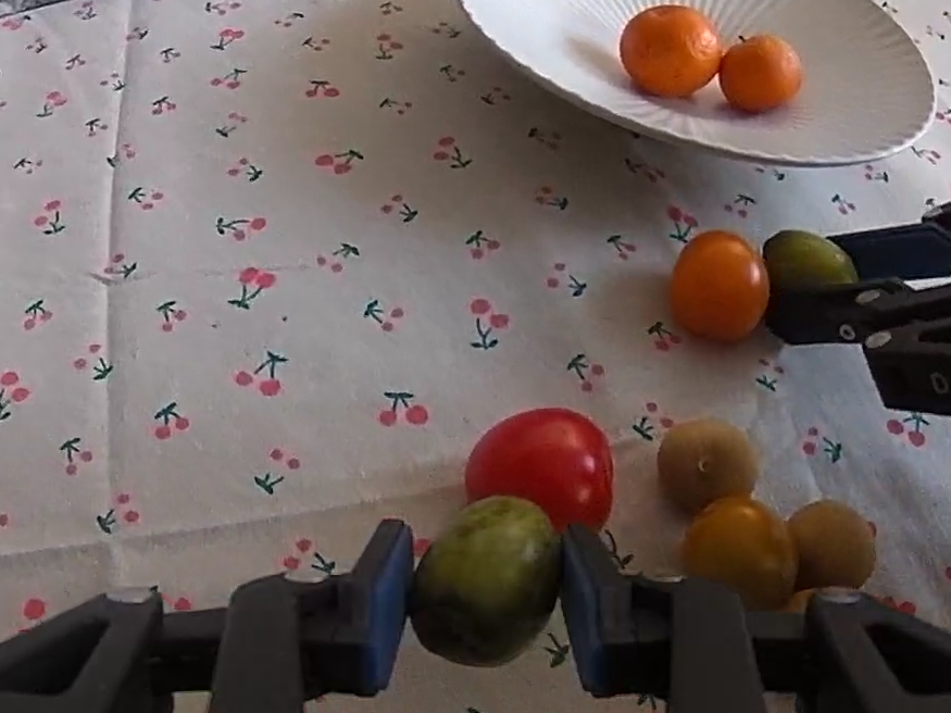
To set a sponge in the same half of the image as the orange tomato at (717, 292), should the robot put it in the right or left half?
right

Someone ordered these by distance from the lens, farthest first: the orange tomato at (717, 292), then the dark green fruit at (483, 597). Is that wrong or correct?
correct

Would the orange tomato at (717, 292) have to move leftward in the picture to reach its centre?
yes

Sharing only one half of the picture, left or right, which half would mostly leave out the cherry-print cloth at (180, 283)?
right

